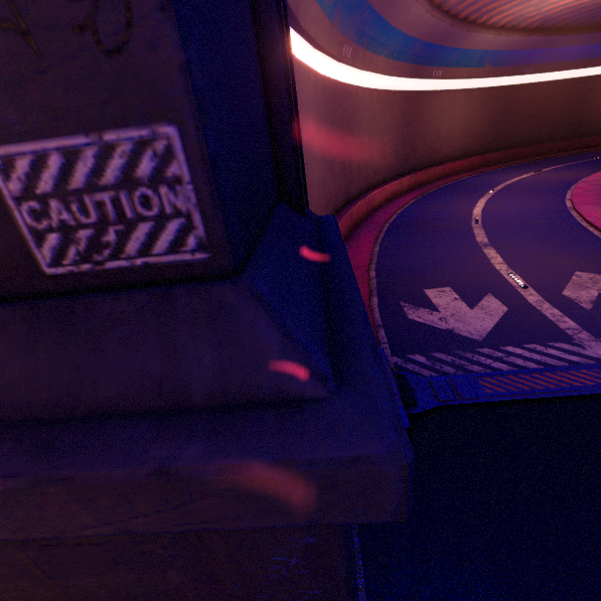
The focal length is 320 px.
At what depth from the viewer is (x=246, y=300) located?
63.9 inches

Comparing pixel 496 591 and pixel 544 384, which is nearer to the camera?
pixel 496 591

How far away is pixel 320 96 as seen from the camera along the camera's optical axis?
1420 centimetres

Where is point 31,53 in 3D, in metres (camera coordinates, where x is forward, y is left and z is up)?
(1.27, 1.06, 0.97)

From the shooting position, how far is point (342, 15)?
1355 centimetres

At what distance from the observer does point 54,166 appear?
1.45 metres

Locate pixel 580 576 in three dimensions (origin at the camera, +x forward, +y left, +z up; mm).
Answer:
(3922, -3524, -3477)

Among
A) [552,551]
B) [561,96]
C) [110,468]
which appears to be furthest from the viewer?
[561,96]

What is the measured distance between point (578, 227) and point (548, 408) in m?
13.4

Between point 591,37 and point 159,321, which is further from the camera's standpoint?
point 591,37

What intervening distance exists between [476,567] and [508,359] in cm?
488

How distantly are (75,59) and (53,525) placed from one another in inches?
80.2

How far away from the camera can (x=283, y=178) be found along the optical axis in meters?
3.86

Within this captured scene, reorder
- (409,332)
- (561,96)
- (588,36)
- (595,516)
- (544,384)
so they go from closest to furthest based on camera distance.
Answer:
(595,516) < (544,384) < (409,332) < (588,36) < (561,96)

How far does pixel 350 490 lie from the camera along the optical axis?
132cm

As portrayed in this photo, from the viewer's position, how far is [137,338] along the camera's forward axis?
1633mm

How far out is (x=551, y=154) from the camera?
38.0 metres

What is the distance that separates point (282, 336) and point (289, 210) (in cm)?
245

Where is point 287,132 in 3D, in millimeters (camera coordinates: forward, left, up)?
(3643, 147, 1909)

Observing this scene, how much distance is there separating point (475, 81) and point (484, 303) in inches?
1307

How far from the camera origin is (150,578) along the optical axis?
2288 mm

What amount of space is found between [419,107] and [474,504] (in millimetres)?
31204
